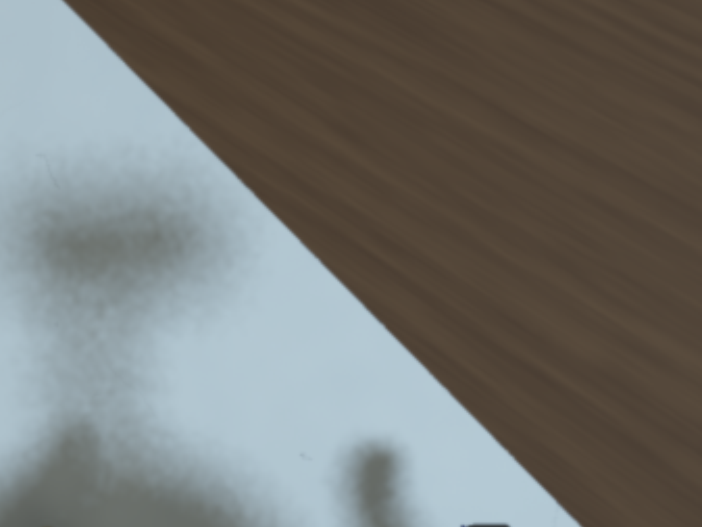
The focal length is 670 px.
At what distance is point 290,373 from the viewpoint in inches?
7.18

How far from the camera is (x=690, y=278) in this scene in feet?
0.53

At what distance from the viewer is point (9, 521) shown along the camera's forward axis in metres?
0.20

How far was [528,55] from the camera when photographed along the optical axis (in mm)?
173

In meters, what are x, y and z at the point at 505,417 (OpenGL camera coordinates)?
(0.037, -0.039, -0.170)

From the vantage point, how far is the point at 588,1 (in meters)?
0.17

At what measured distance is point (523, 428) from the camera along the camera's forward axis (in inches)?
6.64

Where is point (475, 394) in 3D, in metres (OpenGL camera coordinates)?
(0.030, -0.033, -0.172)

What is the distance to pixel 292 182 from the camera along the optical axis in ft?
0.61

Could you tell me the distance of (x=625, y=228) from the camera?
166 millimetres

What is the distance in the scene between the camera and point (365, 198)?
0.18 metres

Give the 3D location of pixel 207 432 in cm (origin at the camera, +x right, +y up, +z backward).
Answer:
(-4.2, -4.9, -18.7)
